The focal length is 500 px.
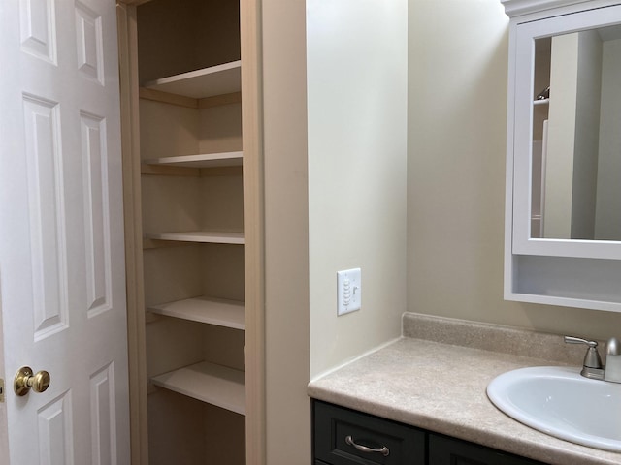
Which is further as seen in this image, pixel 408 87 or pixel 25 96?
pixel 408 87

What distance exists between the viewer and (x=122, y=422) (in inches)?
72.7

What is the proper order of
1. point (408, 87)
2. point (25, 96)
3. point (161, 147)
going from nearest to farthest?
point (25, 96), point (408, 87), point (161, 147)

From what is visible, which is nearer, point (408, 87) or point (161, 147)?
point (408, 87)

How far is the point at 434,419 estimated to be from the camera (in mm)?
1144

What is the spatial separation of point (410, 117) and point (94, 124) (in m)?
1.08

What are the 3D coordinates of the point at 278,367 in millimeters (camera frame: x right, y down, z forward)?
(-91, 390, 1454)

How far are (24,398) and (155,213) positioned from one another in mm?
929

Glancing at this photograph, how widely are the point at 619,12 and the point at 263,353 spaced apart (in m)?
1.32

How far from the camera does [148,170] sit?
2.04m

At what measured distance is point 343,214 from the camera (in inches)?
58.7

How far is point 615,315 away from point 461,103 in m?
0.79

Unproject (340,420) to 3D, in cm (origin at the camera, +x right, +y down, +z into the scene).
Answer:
(8, 50, 133)

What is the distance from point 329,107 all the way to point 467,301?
805 mm

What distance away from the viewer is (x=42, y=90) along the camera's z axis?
4.62 ft

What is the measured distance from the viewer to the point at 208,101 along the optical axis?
87.2 inches

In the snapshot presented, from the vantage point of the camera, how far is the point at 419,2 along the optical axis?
1.74m

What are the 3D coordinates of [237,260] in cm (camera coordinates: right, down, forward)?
(-32, 12, 220)

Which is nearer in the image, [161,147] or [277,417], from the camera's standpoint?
[277,417]

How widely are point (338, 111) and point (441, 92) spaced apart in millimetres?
463

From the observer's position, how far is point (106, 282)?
1.75 m

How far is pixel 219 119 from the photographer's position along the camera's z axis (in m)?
2.19

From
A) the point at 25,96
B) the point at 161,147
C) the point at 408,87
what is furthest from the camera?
the point at 161,147
